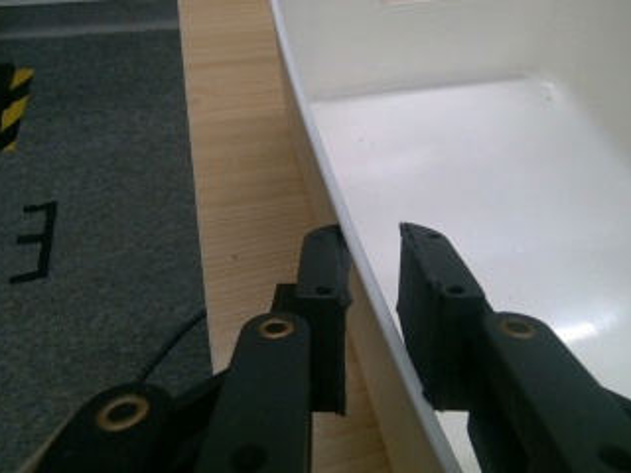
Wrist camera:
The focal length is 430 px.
The distance of the bin seen at (551, 178) from the point at (18, 225) is about one hundred three centimetres.
Between the point at (142, 73) and the bin seen at (551, 178), the more distant from the lens is the point at (142, 73).
Looking at the point at (71, 66) and the point at (103, 245), what sits nearer the lens is the point at (103, 245).
The point at (509, 450) has a depth from the camera of six centimetres.
The camera sees the point at (168, 105) at a depth of one hundred fifteen centimetres.
Measured from the camera, the closer of the point at (18, 225) and the point at (164, 349) is the point at (164, 349).
The Euclidean distance from the point at (142, 73) to the point at (509, 450) measures one hundred thirty-seven centimetres.
